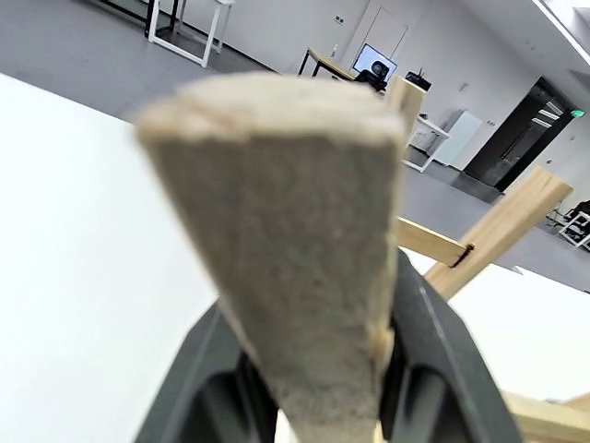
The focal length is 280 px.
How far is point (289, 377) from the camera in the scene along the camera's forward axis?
6.0 centimetres

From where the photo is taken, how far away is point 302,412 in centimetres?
6.7

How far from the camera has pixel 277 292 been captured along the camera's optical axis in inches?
1.93

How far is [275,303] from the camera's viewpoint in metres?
0.050

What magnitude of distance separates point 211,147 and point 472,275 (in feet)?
0.699

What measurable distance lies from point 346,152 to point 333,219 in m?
0.010

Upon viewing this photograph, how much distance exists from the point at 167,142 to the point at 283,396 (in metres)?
0.057

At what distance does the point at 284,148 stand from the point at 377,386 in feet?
0.180

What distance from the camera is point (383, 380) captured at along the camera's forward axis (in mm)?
61

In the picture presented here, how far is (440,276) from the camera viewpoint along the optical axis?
0.706 ft

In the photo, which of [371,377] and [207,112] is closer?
[207,112]

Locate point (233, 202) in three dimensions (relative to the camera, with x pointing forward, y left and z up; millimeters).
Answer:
(41, 10, 5)

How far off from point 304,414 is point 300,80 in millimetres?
72

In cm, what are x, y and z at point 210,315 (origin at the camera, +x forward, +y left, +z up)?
(6.4, 2.1, -1.9)

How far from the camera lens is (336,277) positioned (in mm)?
47

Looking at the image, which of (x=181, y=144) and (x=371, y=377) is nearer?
(x=181, y=144)

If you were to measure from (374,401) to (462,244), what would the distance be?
0.599 feet

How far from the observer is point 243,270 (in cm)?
4.7

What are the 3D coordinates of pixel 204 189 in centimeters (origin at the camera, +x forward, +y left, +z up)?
(4.0, 1.4, 0.6)

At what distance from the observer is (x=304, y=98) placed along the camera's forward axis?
41mm

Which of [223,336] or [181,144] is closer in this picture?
[181,144]
